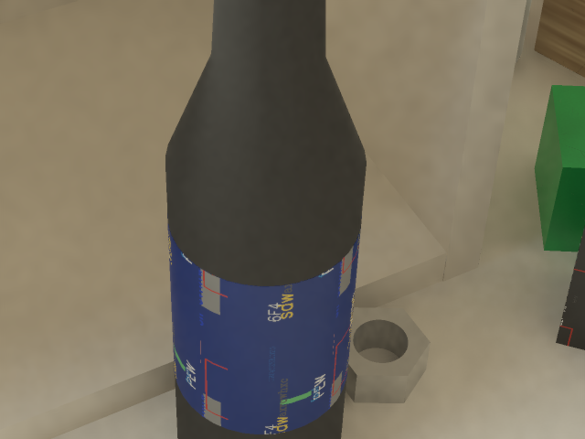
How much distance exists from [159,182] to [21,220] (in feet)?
0.190

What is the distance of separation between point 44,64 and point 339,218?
0.262 metres

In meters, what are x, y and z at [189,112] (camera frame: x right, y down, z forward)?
(-0.029, -0.030, 0.426)

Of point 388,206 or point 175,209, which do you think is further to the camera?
point 388,206

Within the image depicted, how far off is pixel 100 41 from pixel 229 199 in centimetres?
26.5

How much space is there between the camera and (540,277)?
0.600 meters

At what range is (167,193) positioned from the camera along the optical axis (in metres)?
0.445

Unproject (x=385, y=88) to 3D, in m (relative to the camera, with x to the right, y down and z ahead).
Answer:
(0.036, -0.051, 0.585)

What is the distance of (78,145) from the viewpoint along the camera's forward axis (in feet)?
2.034

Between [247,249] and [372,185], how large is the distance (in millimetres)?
187

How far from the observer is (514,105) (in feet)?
2.199

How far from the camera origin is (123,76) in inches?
25.61

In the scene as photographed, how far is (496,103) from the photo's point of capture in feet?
1.754

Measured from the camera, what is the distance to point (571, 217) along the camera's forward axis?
59.5 cm

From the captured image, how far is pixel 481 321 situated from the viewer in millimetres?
583

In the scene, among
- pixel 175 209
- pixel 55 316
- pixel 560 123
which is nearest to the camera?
pixel 175 209

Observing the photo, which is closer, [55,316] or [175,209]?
[175,209]

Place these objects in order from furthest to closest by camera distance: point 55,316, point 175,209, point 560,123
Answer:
point 560,123 > point 55,316 > point 175,209

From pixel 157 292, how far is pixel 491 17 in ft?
0.542

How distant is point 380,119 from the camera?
1.963 feet

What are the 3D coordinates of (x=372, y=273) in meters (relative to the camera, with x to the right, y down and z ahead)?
(0.031, 0.021, 0.576)

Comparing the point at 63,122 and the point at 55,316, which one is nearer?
the point at 55,316

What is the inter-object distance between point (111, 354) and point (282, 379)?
0.312ft
